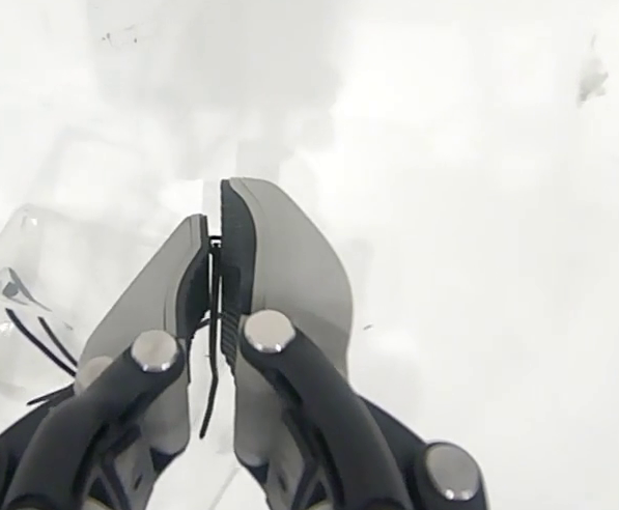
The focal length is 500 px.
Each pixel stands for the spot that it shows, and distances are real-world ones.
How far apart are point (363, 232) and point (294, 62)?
0.062 metres

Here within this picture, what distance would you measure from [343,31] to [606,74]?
0.076m

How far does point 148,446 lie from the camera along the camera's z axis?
0.075 meters

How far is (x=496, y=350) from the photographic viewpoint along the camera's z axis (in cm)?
21.4

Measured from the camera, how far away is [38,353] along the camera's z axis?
17.6 centimetres

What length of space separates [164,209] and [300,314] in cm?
8.3

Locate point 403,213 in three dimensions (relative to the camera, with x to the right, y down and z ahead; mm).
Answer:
(31, -14, 168)

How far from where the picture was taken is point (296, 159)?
5.92 inches

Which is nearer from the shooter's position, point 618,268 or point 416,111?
point 416,111

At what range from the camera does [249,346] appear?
0.242 feet

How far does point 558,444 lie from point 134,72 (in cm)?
24.8

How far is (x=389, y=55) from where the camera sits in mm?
137

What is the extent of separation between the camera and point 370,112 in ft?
0.478

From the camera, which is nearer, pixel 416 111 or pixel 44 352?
pixel 416 111

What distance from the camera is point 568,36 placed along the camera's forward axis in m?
0.144

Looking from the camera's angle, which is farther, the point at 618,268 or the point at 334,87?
the point at 618,268

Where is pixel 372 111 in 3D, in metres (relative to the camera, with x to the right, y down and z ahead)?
(0.020, -0.041, 0.145)

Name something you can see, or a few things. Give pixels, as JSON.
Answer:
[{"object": "thin black zip tie", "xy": [215, 368]}, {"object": "small clear plastic block", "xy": [11, 310]}]
